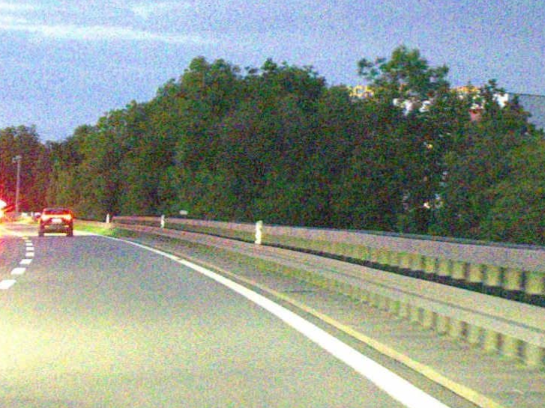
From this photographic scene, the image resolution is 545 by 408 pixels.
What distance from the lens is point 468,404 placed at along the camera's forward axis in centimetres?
1884

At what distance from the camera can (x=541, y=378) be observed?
68.0ft

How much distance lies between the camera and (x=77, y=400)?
63.8ft

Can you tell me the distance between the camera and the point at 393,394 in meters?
19.8

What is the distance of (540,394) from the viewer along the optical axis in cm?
1866

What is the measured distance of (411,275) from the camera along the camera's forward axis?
32457 millimetres

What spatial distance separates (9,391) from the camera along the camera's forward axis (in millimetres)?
20470

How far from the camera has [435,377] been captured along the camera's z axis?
72.3 ft

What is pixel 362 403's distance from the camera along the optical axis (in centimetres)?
1917
